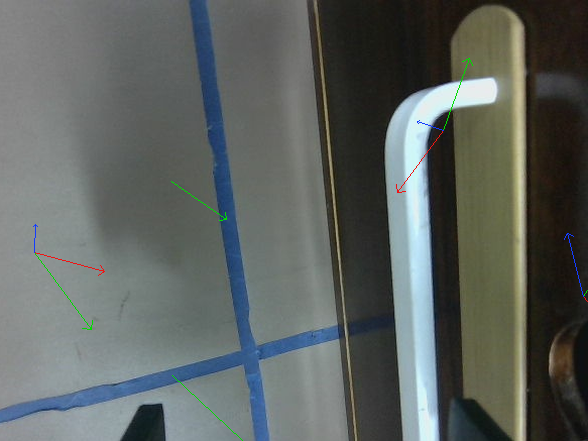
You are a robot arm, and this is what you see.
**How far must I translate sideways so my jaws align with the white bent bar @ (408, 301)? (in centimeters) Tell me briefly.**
Approximately 3.3 centimeters right.

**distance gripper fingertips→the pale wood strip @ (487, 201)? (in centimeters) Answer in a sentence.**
The fingertips are 9.3 centimeters from the pale wood strip @ (487, 201).

